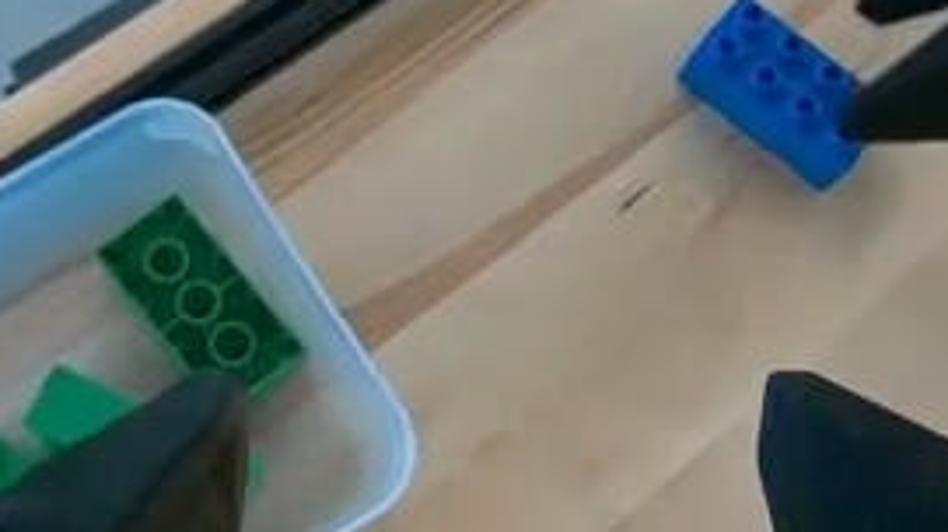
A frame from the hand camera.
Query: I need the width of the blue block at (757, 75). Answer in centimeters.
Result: about 3.7 centimeters
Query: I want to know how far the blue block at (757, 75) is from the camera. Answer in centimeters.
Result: about 37.7 centimeters
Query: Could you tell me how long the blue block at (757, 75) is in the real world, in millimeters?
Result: about 63 millimeters
